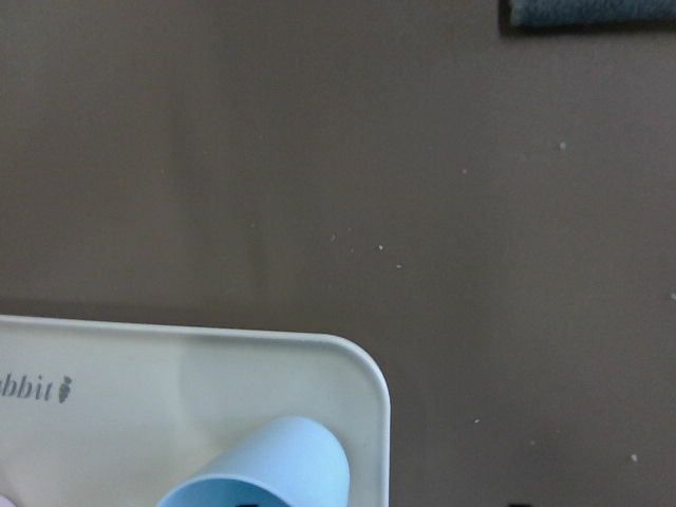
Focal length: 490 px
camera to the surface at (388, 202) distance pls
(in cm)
The surface at (388, 202) sits 24.4 cm from the camera.
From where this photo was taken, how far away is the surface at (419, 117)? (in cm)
In camera coordinates, the surface at (419, 117) has a depth of 23.8 cm.
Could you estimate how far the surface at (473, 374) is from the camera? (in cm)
The camera sees the surface at (473, 374) at a depth of 24.1 cm.
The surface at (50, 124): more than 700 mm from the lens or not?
no
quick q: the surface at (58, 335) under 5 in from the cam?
no
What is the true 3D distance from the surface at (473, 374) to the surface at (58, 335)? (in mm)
The direct distance between the surface at (473, 374) and the surface at (58, 335) works out to 238 mm.
